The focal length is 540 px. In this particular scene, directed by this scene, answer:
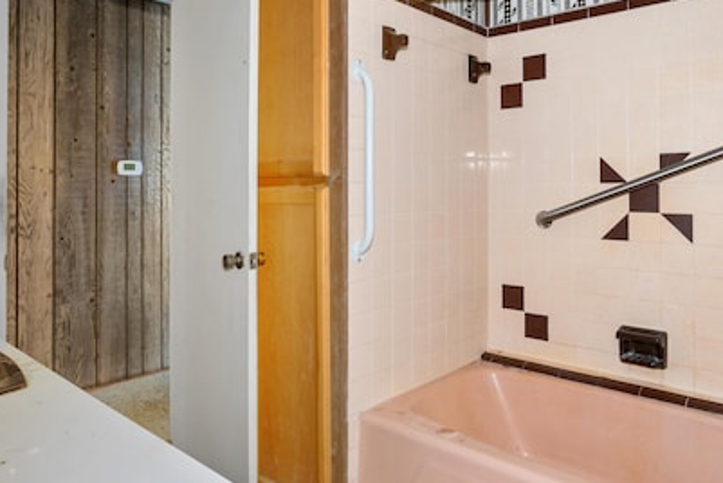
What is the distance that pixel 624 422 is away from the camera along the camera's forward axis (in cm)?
179

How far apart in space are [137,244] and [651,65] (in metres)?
2.70

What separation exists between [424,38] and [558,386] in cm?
138

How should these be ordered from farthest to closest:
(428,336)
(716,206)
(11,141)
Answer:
1. (11,141)
2. (428,336)
3. (716,206)

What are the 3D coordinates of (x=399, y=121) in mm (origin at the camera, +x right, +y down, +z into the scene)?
(140, -427, 1870)

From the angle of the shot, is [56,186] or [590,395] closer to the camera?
[590,395]

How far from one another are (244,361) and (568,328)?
1202 mm

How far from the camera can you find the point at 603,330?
1948 millimetres

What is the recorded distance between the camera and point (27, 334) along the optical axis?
9.18 ft

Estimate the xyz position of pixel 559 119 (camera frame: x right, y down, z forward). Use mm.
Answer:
(783, -478, 2015)

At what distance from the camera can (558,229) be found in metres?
2.05

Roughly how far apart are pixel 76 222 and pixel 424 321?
6.37 ft

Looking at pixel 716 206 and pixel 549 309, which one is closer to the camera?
pixel 716 206

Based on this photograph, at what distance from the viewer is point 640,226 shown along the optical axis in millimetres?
1830

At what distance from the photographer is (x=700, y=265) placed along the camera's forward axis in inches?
67.2

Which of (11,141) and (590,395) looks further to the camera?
(11,141)

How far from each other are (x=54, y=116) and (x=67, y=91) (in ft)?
0.48

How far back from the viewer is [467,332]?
87.1 inches

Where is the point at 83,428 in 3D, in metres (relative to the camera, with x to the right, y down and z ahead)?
(-0.40, 0.27, 0.85)

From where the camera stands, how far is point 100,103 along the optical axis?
2.92 metres

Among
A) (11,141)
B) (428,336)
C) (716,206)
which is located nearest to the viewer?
(716,206)

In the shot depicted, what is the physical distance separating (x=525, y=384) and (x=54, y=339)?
2.31m

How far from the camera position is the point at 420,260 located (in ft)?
6.54
